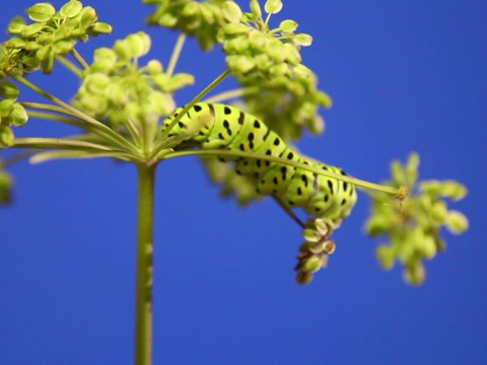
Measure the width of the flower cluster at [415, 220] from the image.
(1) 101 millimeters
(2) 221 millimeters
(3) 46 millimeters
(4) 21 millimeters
(4)
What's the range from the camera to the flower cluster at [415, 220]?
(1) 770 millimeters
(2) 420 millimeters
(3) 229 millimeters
(3)
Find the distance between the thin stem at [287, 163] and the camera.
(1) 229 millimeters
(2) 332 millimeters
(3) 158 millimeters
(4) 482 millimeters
(1)
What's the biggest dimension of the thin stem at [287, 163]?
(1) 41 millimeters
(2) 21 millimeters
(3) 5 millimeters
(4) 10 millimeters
(1)
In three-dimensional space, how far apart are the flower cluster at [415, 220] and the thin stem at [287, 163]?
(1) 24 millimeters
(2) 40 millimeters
(1)
